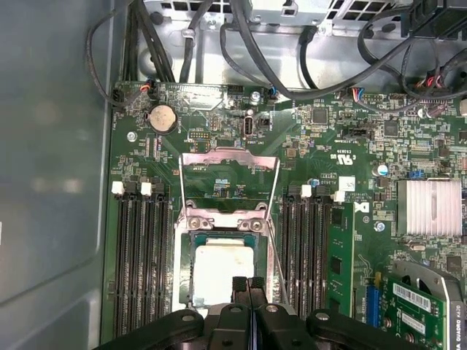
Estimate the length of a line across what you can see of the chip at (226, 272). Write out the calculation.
Physical size: about 4.5 cm
Endpoints: (193, 272), (254, 272)
Apparent size = 254 - 193 = 61 px
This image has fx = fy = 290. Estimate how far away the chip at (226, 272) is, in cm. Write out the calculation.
Depth = focal length * physical size / apparent size = 290 * 4.5 / 61 = 21.4 cm
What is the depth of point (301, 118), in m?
0.228
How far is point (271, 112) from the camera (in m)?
0.228
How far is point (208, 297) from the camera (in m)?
0.211
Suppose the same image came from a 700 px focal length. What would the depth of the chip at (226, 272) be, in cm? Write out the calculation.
Depth = focal length * physical size / apparent size = 700 * 4.5 / 61 = 51.6 cm
